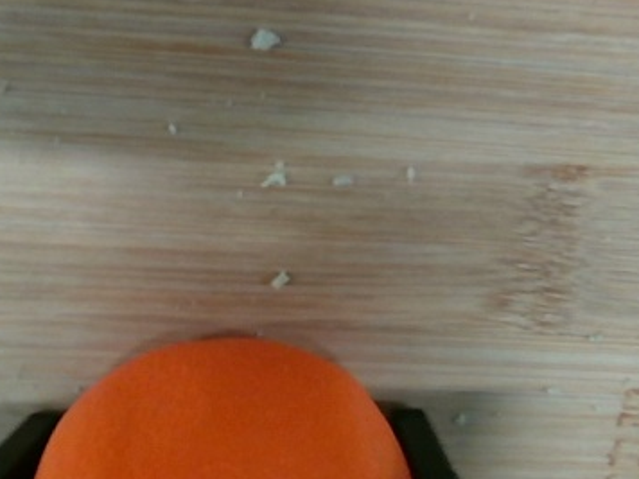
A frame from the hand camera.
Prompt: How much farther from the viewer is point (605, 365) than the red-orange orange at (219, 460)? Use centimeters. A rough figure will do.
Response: 4 cm

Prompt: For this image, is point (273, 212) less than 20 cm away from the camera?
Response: Yes

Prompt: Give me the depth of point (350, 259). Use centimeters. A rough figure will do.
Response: 14 cm

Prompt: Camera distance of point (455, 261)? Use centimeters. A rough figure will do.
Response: 14 cm

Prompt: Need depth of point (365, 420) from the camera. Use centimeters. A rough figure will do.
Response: 13 cm

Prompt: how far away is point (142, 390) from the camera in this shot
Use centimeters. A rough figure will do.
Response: 12 cm

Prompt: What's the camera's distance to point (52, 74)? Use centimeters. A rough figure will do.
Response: 12 cm

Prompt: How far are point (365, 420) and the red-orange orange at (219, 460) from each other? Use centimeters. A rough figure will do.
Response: 3 cm

